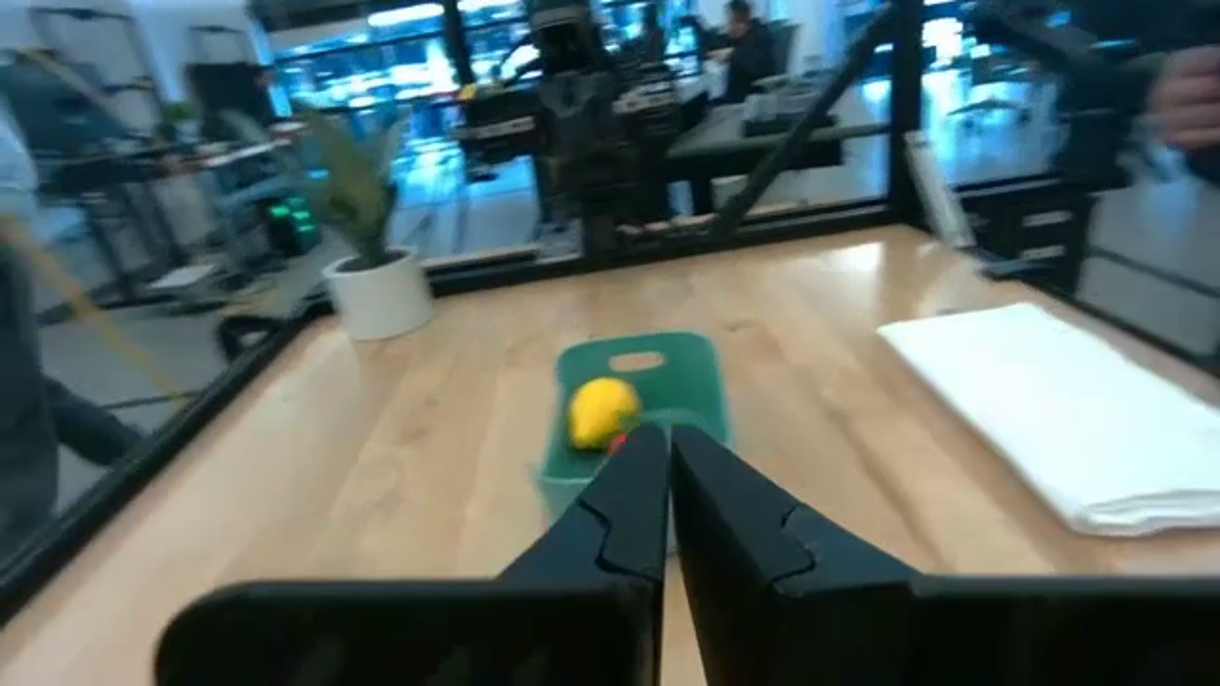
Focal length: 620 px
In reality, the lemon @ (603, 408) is 46 millimeters wide.
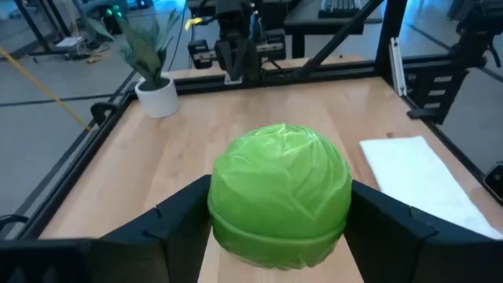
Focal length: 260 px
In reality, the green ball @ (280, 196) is 45 millimeters wide.
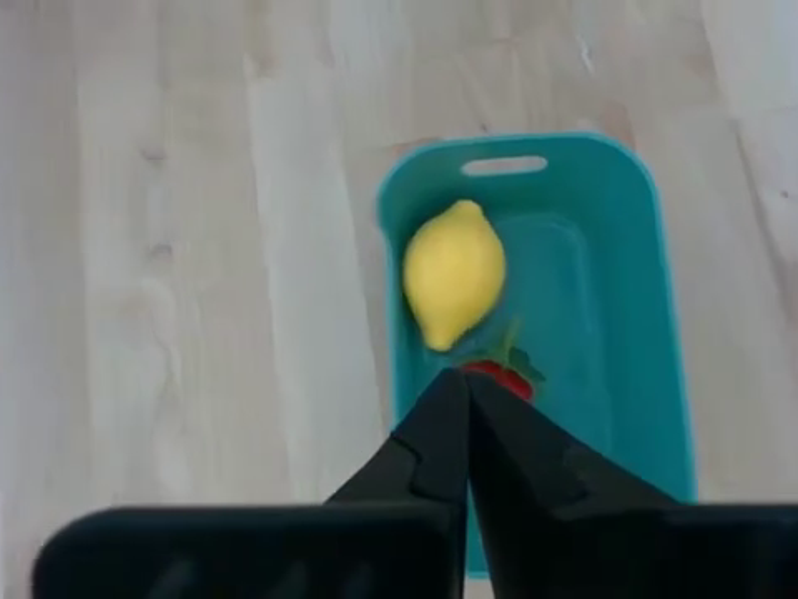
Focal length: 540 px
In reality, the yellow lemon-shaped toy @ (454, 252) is 45 millimeters wide.
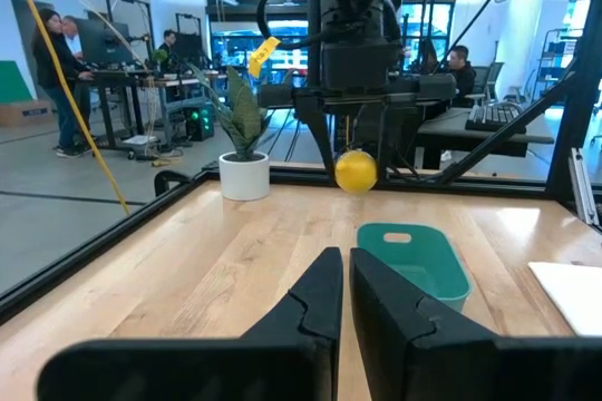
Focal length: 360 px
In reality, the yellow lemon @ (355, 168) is 39 millimeters wide.
